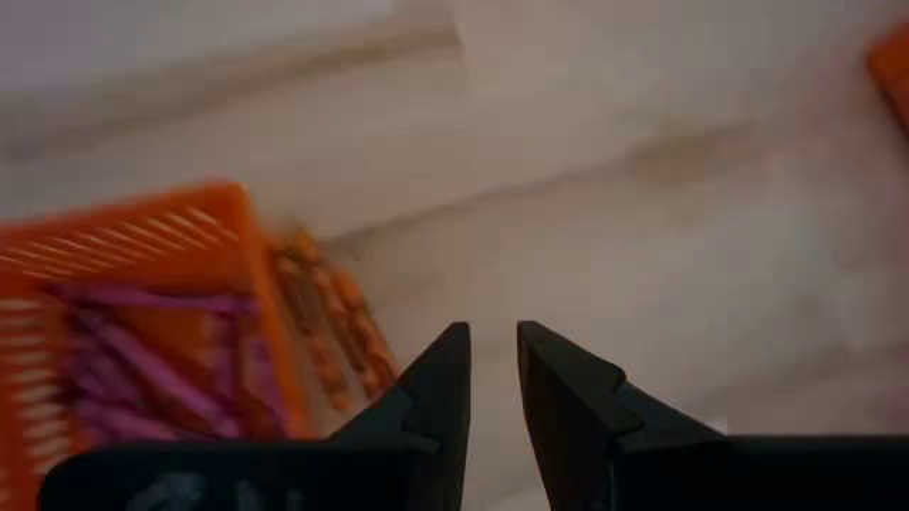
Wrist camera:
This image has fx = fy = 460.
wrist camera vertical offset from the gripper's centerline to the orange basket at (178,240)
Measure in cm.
up 0.3 centimetres

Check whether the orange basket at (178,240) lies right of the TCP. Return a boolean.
false

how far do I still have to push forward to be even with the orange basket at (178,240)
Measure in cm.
around 6.8 centimetres

